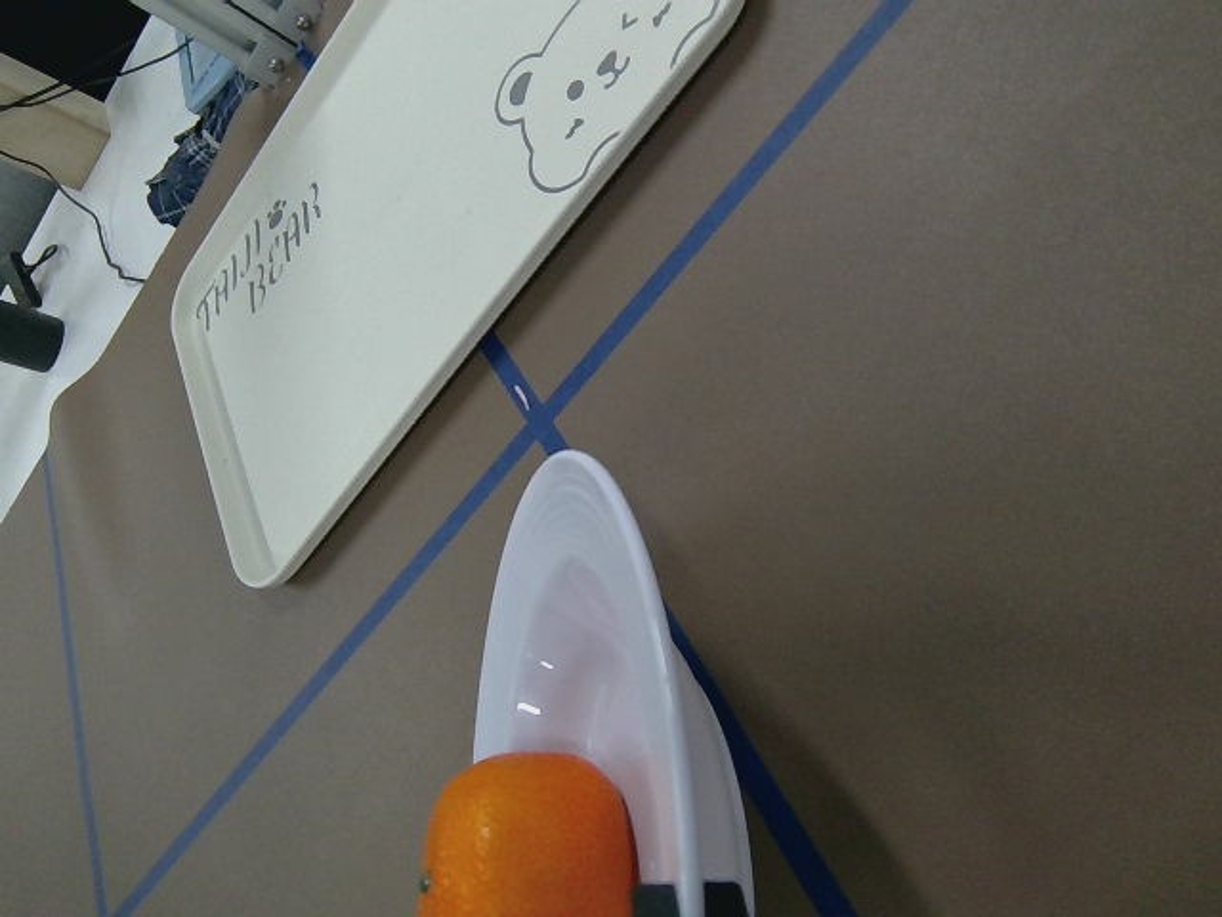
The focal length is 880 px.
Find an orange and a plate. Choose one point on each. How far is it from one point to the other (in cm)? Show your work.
Orange: pixel (527, 839), depth ≈ 20.1 cm
Plate: pixel (583, 677), depth ≈ 27.7 cm
Offset across the image ≈ 2.0 cm
Depth offset = 27.7 - 20.1 = 7.6 cm
Distance = √(offset across the image² + depth offset²) = √(2.0² + 7.6²) = 7.9 cm
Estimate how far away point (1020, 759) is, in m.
0.22
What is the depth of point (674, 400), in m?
0.32
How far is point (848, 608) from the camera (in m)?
0.26
